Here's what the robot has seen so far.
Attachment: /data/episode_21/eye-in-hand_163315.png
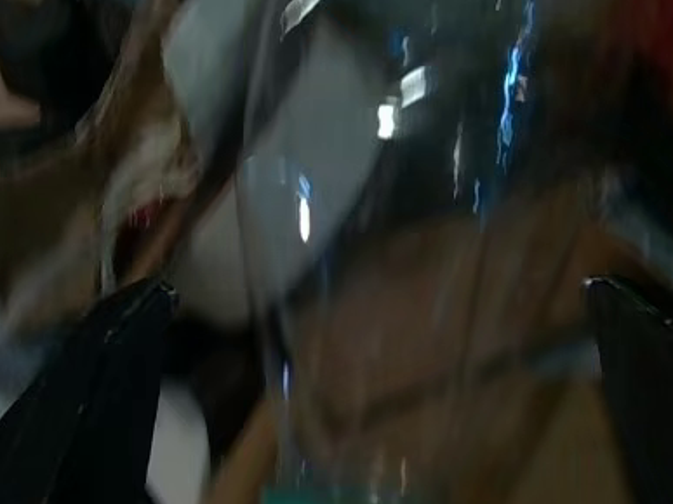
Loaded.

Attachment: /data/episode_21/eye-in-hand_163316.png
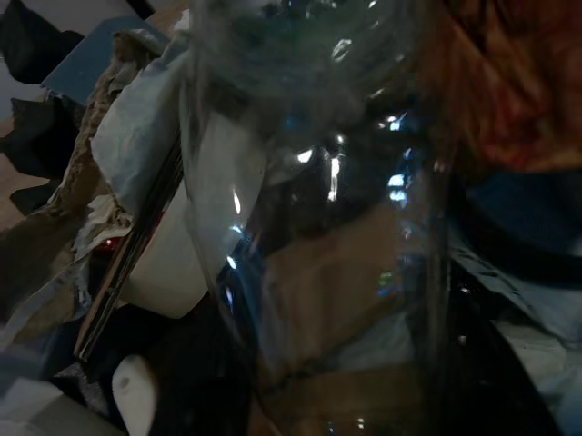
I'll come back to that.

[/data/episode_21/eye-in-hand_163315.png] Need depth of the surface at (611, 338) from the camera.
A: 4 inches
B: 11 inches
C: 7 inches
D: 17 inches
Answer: A
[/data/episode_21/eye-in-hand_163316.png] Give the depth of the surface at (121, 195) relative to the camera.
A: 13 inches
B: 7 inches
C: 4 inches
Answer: C
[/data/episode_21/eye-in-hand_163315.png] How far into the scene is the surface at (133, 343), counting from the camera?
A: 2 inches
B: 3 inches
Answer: B
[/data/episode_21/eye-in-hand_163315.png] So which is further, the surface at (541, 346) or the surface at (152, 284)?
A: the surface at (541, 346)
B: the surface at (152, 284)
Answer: A
